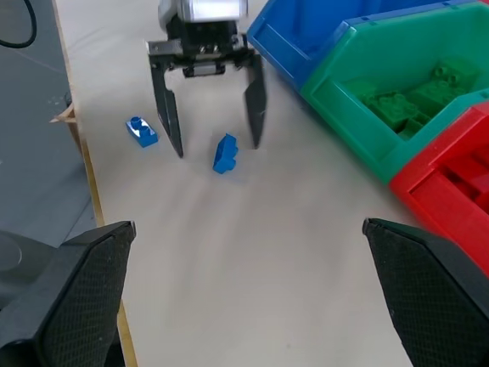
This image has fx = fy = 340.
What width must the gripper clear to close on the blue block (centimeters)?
Close to 1.8 cm.
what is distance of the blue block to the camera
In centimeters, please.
Roughly 26.4 cm.
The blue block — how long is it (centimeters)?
3.2 cm.
